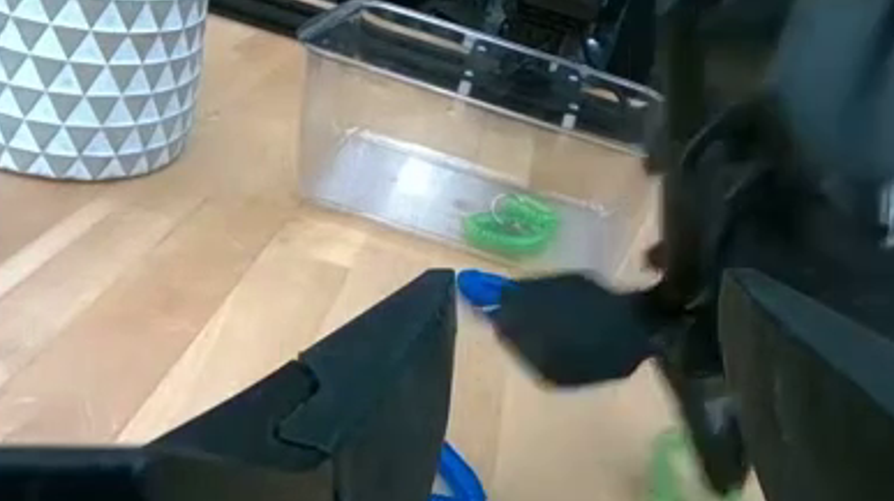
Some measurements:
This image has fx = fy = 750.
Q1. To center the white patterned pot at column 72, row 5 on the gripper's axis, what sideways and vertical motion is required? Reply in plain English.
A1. Needs 9.1 inches to the left and 0.4 inches up to point at the white patterned pot at column 72, row 5.

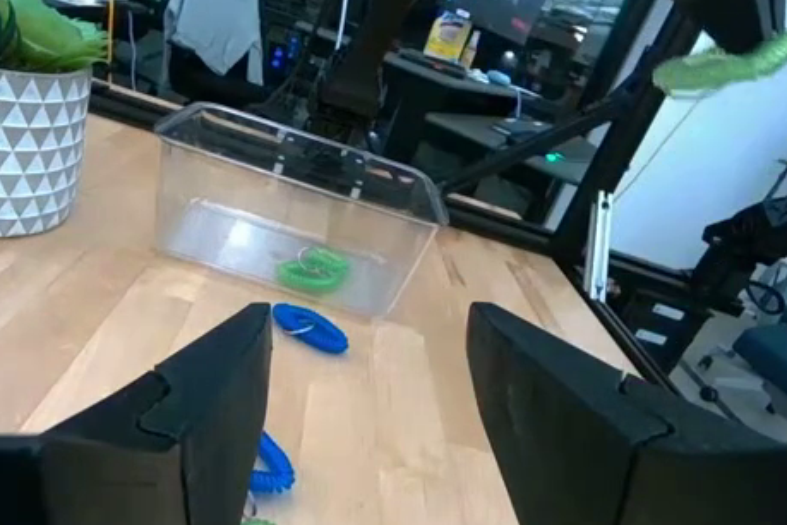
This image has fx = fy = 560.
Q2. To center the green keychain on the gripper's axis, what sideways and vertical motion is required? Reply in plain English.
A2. Needs 6.4 inches to the right and 1.7 inches up to point at the green keychain.

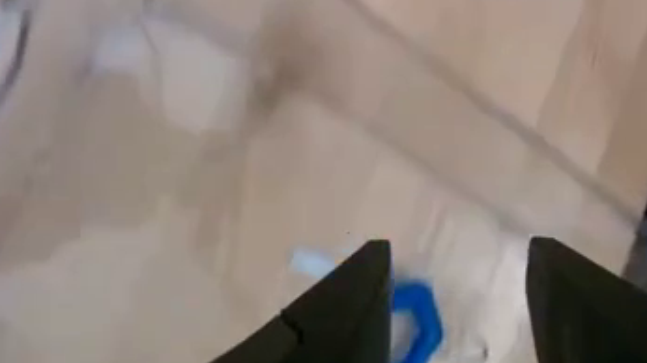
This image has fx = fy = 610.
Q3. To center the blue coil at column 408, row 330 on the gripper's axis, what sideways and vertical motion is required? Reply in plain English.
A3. Needs 0.0 inches to the left and 4.2 inches down to point at the blue coil at column 408, row 330.

